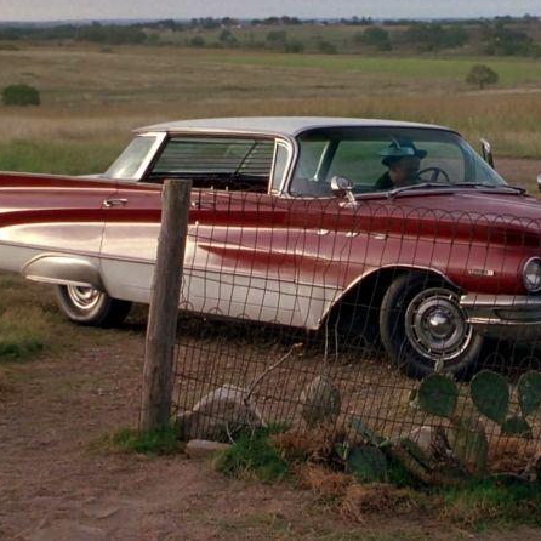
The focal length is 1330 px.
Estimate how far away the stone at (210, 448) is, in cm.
570.3
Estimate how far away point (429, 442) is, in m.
5.29
